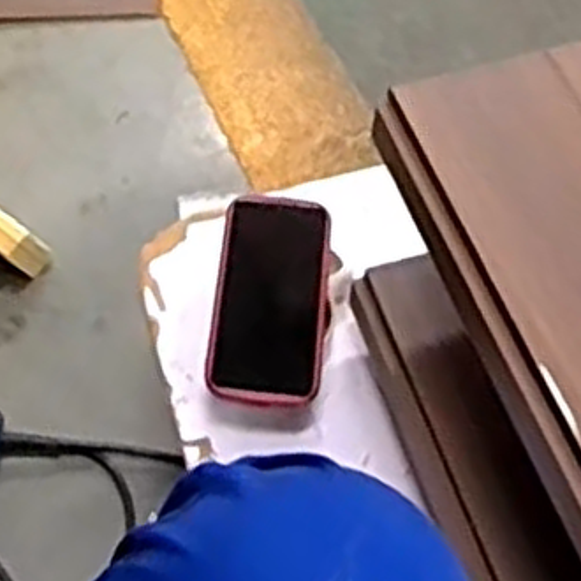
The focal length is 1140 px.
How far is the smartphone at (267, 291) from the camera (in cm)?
85.1
